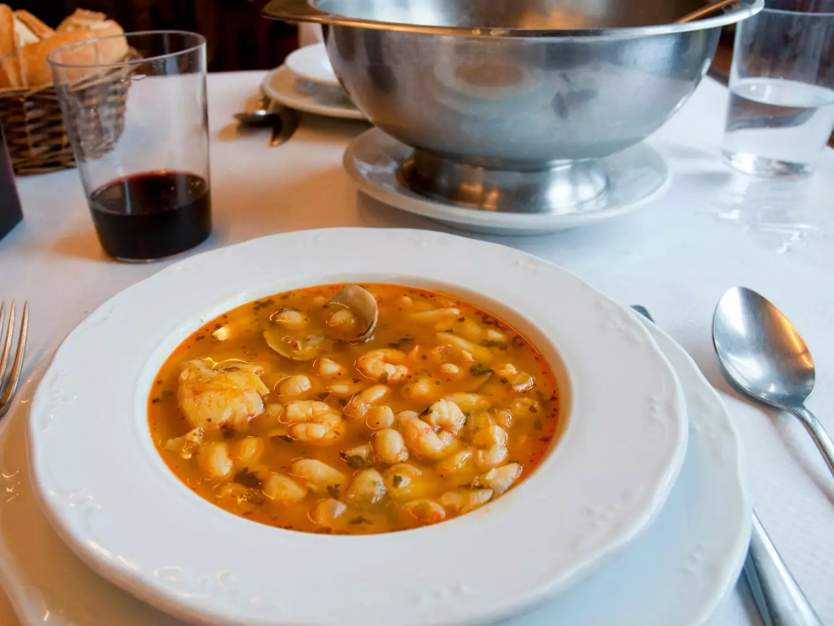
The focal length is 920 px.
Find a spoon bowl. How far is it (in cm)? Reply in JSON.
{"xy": [762, 349], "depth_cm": 38.7}
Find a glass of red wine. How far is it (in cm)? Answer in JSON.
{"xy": [139, 137], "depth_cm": 50.8}
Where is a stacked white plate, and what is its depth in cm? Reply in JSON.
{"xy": [310, 86], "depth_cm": 67.5}
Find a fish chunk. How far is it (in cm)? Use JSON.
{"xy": [219, 394], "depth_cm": 35.0}
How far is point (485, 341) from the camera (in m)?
0.39
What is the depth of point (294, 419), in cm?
35.1
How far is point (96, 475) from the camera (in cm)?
30.9
